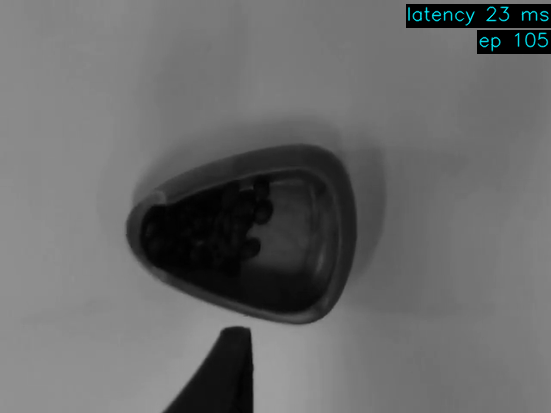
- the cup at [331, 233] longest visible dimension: 9.6 centimeters
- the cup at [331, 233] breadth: 6.8 centimeters
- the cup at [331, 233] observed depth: 22.0 centimeters
